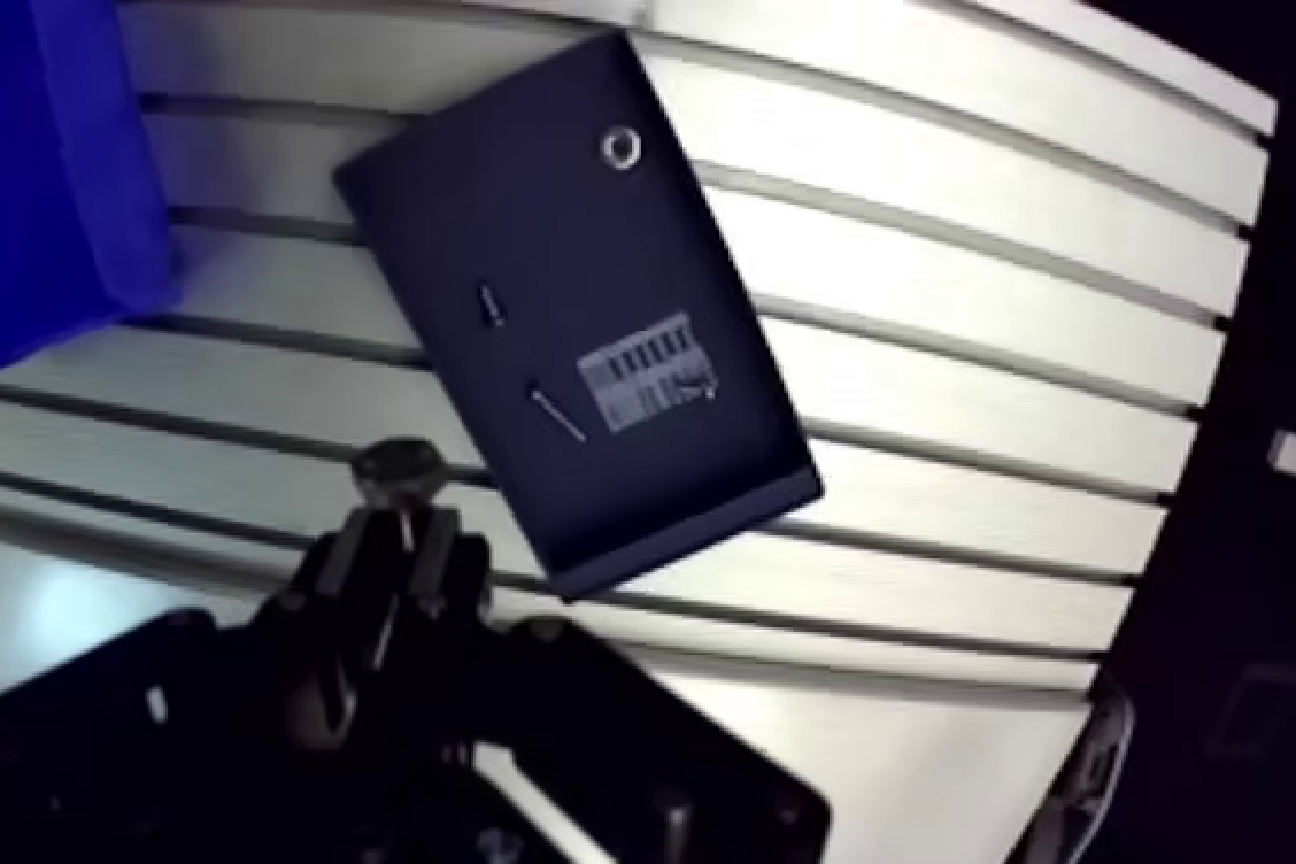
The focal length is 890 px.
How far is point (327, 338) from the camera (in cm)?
38.2
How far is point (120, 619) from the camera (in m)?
0.419
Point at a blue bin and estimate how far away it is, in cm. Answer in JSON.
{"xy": [21, 194], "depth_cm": 34.8}
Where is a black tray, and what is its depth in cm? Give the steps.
Position in the image: (527, 203)
Opposite edges: (475, 96), (696, 549)
Size in the image = √((696 − 475)² + (549 − 96)²) = 504 px
True size ≈ 21.1 cm
Distance from the camera = focal length × true size ÷ size in the image = 890 × 21.1 ÷ 504 = 37.3 cm
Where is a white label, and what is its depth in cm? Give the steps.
Position in the image: (649, 373)
Opposite edges: (595, 400), (702, 351)
Size in the image = √((702 − 595)² + (400 − 351)²) = 118 px
True size ≈ 5.0 cm
Distance from the camera = focal length × true size ÷ size in the image = 890 × 5.0 ÷ 118 = 37.7 cm
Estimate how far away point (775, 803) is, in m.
0.094
